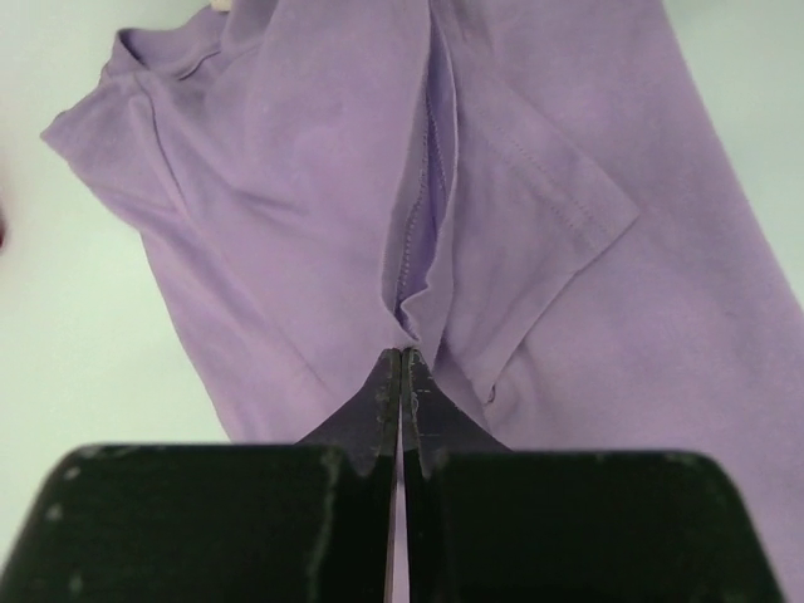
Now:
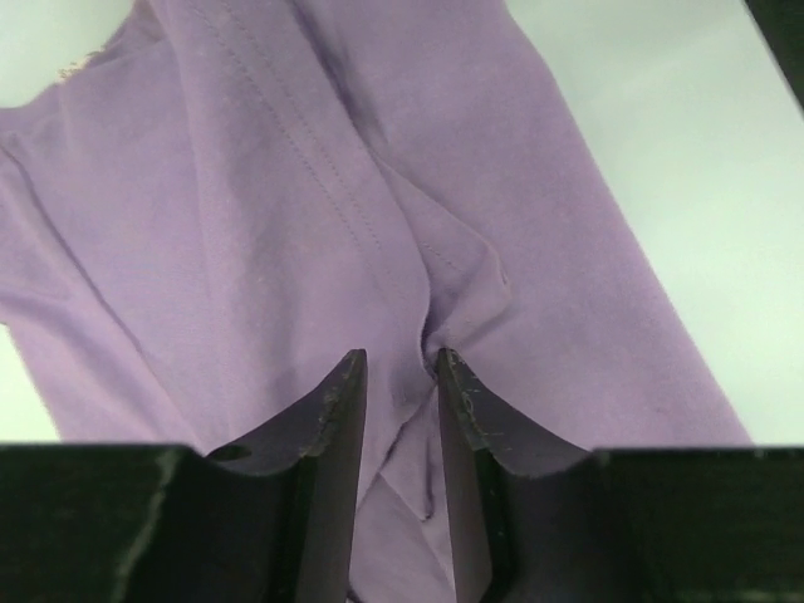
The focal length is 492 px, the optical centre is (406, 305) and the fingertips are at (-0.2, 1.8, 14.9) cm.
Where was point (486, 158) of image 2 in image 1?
[585, 69]
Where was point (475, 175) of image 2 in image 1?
[571, 86]
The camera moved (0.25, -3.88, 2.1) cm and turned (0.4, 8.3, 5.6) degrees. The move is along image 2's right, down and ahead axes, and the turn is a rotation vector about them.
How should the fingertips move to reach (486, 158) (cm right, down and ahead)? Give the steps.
Match in image 1: (585, 69)
Lens distortion: small
Without the rotation = (585, 69) rotated by (-0.4, -8.3, -5.6) degrees = (485, 70)
Shift in y = 70 - 158 = -88 px
Pixels from centre = 70 - 305 = -235 px
Depth = (focal length * move down - pixels from centre * move ahead) / shift = (492 * (-3.88) - (-235) * 2.1) / (-88) = (-1908.96 - (-493.5)) / (-88) = -1415.46 / (-88) = 16.1 cm
Right of the camera = (x - centre x) * depth / focal length = (486 - 406) * 16.1 / 492 = 2.6 cm
Down from the camera = (y - centre y) * depth / focal length = (158 - 305) * 16.1 / 492 = -4.8 cm
From the fingertips = (right, down, depth) - fingertips = (2.6, -4.8, 16.1) - (-0.2, 1.8, 14.9) = (2.8, -6.6, 1.2) cm
Is that point where the fingertips would close? no
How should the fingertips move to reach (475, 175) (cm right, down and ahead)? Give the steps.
Match in image 1: (571, 86)
Lens distortion: small
Without the rotation = (571, 86) rotated by (-0.4, -8.3, -5.6) degrees = (474, 86)
Shift in y = 86 - 175 = -89 px
Pixels from centre = 86 - 305 = -219 px
Depth = (focal length * move down - pixels from centre * move ahead) / shift = (492 * (-3.88) - (-219) * 2.1) / (-89) = (-1908.96 - (-459.9)) / (-89) = -1449.06 / (-89) = 16.3 cm
Right of the camera = (x - centre x) * depth / focal length = (475 - 406) * 16.3 / 492 = 2.3 cm
Down from the camera = (y - centre y) * depth / focal length = (175 - 305) * 16.3 / 492 = -4.3 cm
From the fingertips = (right, down, depth) - fingertips = (2.3, -4.3, 16.3) - (-0.2, 1.8, 14.9) = (2.5, -6.1, 1.4) cm
Is that point where the fingertips would close? no
